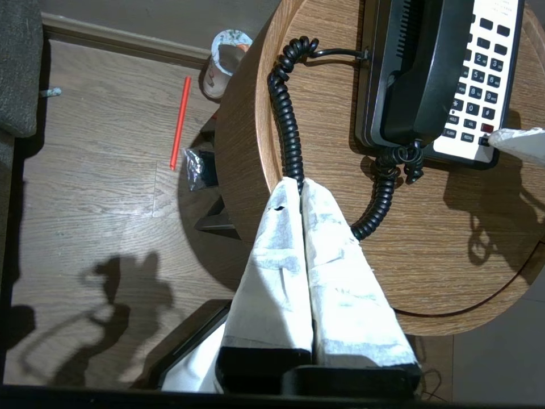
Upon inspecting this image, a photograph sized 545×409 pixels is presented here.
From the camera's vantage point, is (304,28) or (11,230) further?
(11,230)

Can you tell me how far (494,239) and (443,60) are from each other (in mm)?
226

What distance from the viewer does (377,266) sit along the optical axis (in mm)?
360

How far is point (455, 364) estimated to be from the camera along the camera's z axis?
1126mm

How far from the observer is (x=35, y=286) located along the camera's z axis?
767 millimetres

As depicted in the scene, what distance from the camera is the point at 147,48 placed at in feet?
2.791

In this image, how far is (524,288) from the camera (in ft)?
1.377

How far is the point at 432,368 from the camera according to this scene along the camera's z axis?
1.121m

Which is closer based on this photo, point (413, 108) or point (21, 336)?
point (413, 108)

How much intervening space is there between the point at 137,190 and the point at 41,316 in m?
0.337

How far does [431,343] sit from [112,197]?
99.5 centimetres

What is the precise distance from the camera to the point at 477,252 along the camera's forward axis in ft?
1.332

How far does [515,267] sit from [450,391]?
93.1 cm

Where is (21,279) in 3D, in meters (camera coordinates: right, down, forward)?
(-0.529, 0.158, 0.758)

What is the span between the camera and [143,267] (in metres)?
0.853

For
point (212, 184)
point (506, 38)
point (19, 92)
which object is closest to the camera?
point (506, 38)

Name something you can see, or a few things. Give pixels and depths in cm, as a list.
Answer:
- red straw [180, 122]: 90.7 cm
- paper cup [223, 60]: 77.2 cm
- wooden floor [98, 188]: 82.3 cm

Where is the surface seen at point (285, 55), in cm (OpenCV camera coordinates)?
(1.2, -12.8, 31.7)
